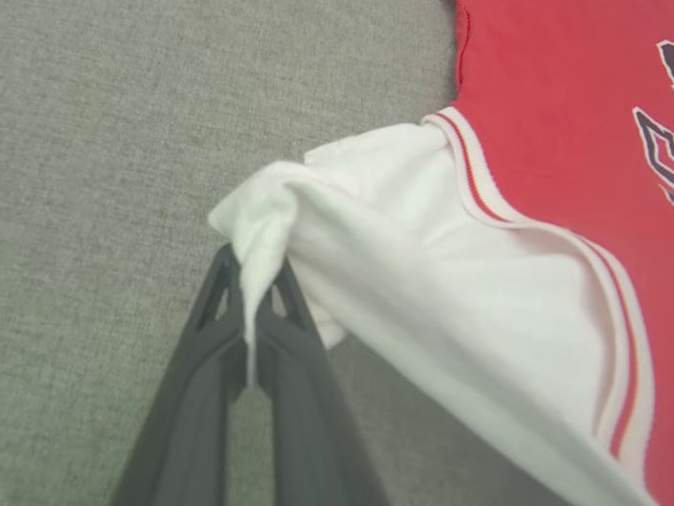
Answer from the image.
From this vantage point, how far off is the point at (50, 173), in millimetres? Return JSON.
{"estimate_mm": 145}
distance from the point at (259, 27) to the point at (34, 103), in millimetres? Return JSON.
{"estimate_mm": 98}
How far off is the point at (34, 103) from whoever took this picture, in millimetres? Return JSON.
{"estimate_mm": 153}
Please determine how far apart the point at (189, 199) and the point at (144, 264) are. [millimetres] Return JSON.
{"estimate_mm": 27}
Give the depth of the point at (259, 27) relative to the camera. [millimetres] Return JSON.
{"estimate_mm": 198}
If I'm looking through this camera, how far away is the point at (189, 199), in millimetres? Return JSON.
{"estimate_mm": 155}
